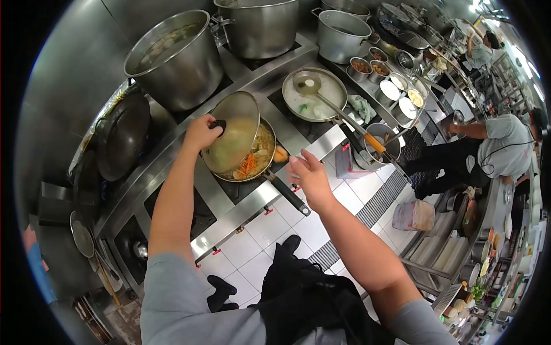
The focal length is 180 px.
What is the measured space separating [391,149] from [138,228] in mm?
1547

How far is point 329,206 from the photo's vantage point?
34.9 centimetres

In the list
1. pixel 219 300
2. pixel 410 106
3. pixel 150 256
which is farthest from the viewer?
pixel 219 300

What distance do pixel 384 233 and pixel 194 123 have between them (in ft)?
5.651

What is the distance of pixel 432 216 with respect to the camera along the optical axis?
108.6cm

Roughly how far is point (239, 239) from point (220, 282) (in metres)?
0.440

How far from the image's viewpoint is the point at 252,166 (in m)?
0.660

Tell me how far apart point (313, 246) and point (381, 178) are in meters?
0.885

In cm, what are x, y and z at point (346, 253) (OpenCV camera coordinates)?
(13.0, 17.3, 32.4)

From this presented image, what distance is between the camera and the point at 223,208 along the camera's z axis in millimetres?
697

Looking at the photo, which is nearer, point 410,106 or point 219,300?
point 410,106

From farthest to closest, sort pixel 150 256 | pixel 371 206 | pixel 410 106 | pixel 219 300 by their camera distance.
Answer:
pixel 371 206 → pixel 219 300 → pixel 410 106 → pixel 150 256

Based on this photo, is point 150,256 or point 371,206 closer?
point 150,256

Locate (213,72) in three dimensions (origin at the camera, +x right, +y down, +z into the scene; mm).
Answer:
(-293, -407, 612)

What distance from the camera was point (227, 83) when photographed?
0.684 meters

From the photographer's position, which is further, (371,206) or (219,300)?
(371,206)

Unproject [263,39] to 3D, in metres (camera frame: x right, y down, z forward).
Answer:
(-0.095, -0.584, 0.629)

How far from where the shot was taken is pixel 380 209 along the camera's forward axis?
1457 mm

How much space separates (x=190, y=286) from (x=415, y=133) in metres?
2.247

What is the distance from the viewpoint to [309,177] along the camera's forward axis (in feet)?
1.245

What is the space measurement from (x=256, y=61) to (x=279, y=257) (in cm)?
91.0

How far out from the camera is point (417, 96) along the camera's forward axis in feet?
2.176

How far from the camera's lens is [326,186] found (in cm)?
37.6
